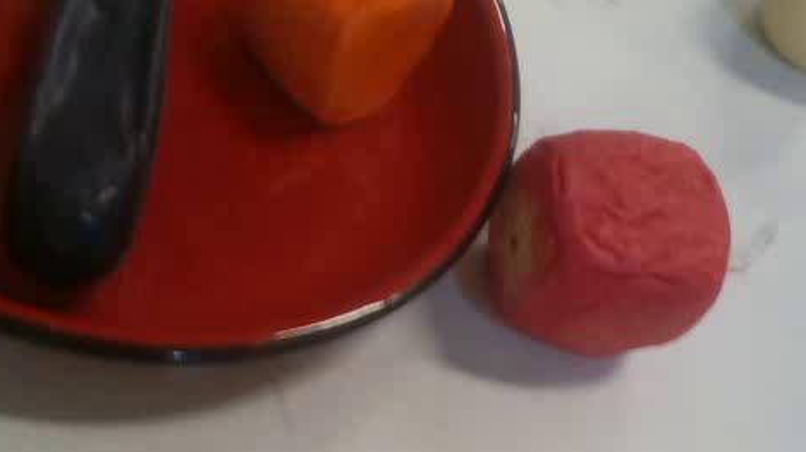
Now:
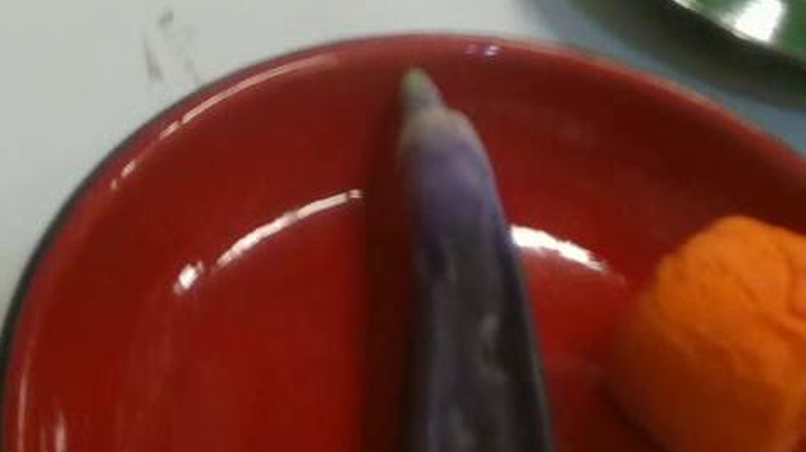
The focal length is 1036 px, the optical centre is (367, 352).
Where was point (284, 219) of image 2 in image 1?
out of view
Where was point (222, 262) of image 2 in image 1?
out of view
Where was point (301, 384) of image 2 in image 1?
out of view
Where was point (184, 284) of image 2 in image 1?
out of view
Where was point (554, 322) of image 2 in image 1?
out of view
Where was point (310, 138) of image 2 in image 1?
out of view
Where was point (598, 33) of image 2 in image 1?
out of view
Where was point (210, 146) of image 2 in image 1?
out of view
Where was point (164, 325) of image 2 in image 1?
out of view
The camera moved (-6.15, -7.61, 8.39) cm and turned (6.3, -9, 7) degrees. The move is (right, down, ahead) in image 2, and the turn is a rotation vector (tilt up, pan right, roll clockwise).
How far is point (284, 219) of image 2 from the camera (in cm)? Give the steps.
Same point in image 1: out of view, so can't triangulate
Depth ≈ 30.3 cm
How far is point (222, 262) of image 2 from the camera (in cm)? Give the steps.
Same point in image 1: out of view, so can't triangulate
Depth ≈ 29.2 cm
